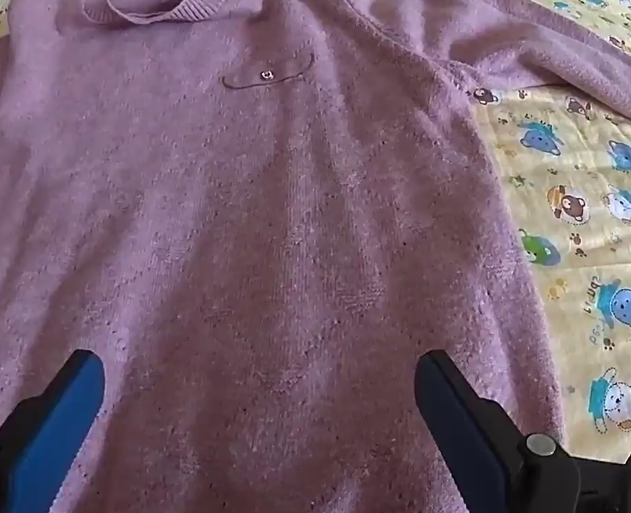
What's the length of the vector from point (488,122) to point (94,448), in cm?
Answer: 31.7cm
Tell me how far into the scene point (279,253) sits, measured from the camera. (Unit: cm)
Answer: 22.4cm
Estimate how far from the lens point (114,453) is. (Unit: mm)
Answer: 167mm
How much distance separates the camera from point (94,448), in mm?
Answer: 169mm
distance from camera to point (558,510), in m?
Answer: 0.055m
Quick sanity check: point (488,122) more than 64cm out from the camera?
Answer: no
